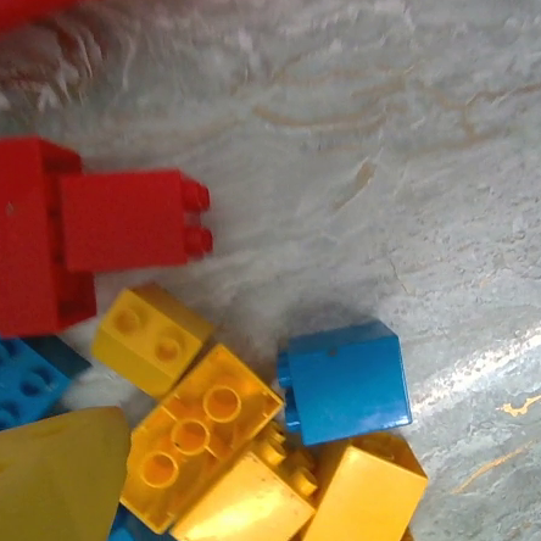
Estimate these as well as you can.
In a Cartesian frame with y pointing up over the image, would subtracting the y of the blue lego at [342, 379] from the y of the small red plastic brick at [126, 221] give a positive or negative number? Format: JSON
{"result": "positive"}

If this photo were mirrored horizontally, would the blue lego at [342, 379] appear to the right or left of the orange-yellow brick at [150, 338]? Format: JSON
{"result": "left"}

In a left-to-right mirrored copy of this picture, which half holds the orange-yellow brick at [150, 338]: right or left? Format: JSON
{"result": "right"}

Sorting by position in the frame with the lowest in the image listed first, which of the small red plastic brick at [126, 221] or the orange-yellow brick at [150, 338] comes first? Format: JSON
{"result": "the orange-yellow brick"}

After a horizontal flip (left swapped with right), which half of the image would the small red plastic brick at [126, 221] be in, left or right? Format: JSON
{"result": "right"}

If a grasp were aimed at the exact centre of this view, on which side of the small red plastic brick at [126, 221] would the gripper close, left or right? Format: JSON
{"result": "right"}

